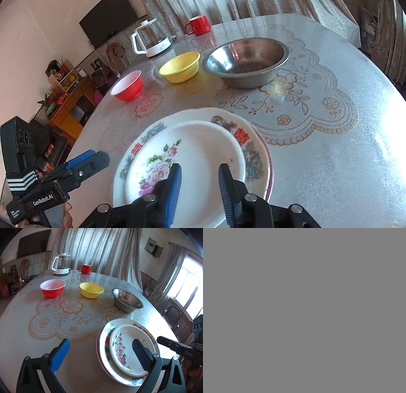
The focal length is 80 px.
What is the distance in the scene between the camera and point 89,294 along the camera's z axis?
30.9cm

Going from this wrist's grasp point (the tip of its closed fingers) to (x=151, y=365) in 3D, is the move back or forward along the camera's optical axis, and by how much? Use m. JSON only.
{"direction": "back", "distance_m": 0.074}

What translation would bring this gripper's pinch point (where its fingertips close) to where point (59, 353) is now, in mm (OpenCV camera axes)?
(-49, 9, -53)

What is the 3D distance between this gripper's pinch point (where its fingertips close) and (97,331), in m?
0.095

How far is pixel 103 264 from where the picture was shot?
4.999 feet

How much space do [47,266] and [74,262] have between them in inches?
27.18

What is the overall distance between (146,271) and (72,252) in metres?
2.257

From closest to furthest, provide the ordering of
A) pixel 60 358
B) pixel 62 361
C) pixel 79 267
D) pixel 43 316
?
1. pixel 60 358
2. pixel 62 361
3. pixel 43 316
4. pixel 79 267

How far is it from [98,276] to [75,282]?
0.292 meters

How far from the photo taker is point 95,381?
124 mm

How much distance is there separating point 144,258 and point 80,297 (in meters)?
2.519

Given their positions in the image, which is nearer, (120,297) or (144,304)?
(120,297)

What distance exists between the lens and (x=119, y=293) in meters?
0.385

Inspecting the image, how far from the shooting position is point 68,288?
1.175 feet

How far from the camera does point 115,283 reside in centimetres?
64.2

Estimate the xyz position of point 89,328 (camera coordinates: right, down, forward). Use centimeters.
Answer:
(-3.1, 3.4, 22.5)

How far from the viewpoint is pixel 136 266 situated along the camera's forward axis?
1485mm

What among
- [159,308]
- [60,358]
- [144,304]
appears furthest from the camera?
[159,308]

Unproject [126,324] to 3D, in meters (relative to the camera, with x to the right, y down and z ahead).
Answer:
(0.077, 0.024, 0.221)

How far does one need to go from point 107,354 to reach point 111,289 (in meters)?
0.436

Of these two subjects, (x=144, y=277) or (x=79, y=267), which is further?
(x=144, y=277)

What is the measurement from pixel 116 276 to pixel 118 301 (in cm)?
161.8

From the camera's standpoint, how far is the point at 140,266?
5.870ft

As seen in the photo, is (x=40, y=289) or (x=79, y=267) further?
(x=79, y=267)

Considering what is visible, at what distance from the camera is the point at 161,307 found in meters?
1.866

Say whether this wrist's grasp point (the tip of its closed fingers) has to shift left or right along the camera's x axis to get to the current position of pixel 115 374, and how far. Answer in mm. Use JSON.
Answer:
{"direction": "right", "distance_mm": 28}

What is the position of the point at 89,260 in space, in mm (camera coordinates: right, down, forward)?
(-256, -1242, 1400)
